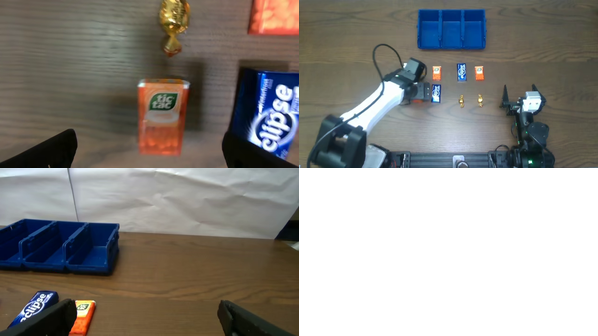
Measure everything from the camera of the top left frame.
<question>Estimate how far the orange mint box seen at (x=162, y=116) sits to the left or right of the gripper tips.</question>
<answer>Estimate: 1.1cm to the right.</answer>
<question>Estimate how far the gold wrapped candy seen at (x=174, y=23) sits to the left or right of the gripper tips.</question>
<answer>Estimate: 1.6cm to the right.</answer>
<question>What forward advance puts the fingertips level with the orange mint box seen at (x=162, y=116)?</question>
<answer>1.9cm more.</answer>
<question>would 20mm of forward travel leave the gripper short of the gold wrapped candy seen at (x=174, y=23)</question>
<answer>Yep.</answer>
